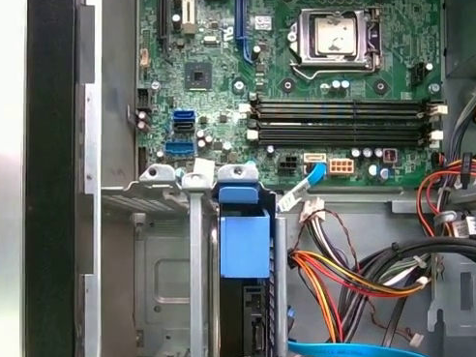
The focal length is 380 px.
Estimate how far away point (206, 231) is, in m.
0.172
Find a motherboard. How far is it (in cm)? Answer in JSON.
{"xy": [284, 84], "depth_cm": 30.8}
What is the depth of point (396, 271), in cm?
30.0
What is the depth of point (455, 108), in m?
0.319
